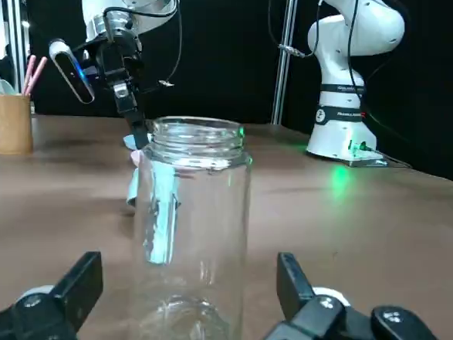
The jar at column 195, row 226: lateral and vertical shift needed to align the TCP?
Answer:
3 millimeters to the right, 19 millimeters up.
